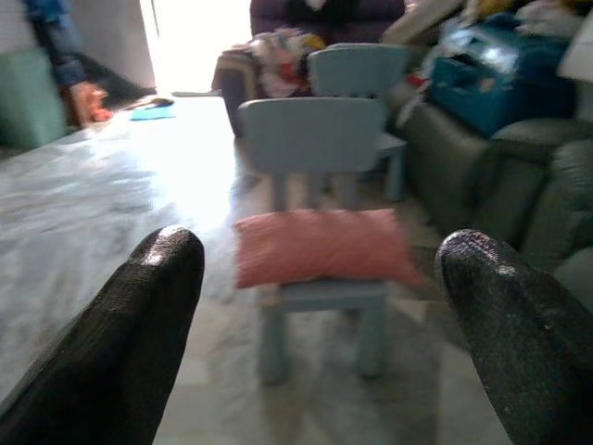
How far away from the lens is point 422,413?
92.8 cm

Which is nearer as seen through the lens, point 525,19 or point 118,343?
point 118,343

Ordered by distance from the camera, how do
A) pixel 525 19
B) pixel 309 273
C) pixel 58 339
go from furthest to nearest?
pixel 525 19, pixel 309 273, pixel 58 339

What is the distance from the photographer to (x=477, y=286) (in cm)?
8.4

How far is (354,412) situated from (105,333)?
0.996m

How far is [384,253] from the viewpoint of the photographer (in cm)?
90.4

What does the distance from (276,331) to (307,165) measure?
0.433 metres

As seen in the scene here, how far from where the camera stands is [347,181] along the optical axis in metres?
1.039

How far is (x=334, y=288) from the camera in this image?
2.920 ft

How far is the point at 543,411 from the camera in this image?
0.065 meters

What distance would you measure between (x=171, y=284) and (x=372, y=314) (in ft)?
2.940

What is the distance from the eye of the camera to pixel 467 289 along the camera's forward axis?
0.088m

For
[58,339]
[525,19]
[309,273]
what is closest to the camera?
[58,339]

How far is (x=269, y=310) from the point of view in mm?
890

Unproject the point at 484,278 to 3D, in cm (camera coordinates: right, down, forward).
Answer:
(4.0, 1.2, 8.2)

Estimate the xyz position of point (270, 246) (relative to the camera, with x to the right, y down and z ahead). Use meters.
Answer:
(-0.071, 0.057, 0.917)

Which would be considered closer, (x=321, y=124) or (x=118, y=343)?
(x=118, y=343)

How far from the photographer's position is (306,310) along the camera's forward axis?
2.897 ft

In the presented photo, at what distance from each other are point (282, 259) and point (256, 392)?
37.2cm

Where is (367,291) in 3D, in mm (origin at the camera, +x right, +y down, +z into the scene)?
(159, 162, 888)

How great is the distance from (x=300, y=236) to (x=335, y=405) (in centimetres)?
43.4

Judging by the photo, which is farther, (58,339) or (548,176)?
(548,176)

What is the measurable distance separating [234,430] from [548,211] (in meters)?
0.932
